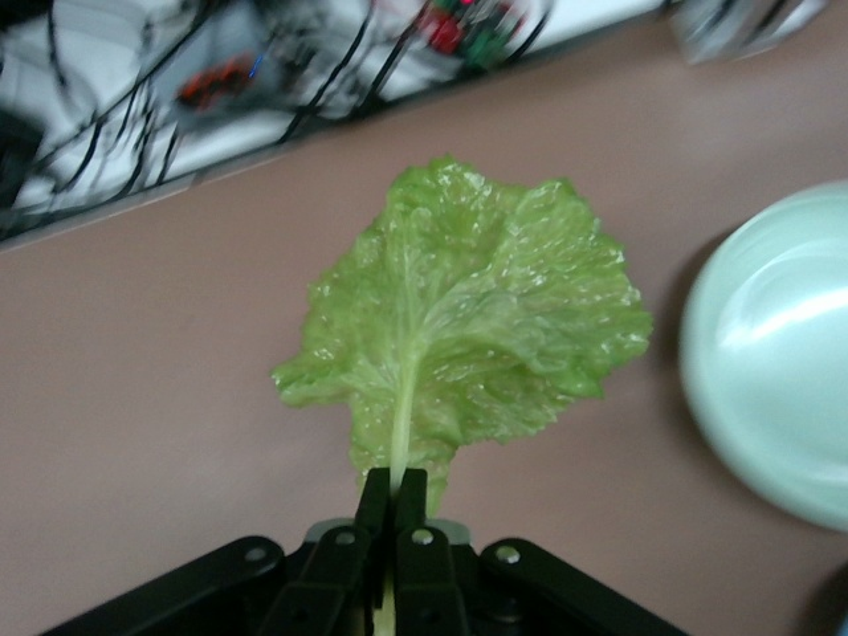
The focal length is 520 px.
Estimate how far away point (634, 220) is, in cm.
34.5
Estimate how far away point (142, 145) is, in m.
0.39
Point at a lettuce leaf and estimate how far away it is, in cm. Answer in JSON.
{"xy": [463, 325], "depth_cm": 16.6}
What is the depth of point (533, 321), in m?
0.17
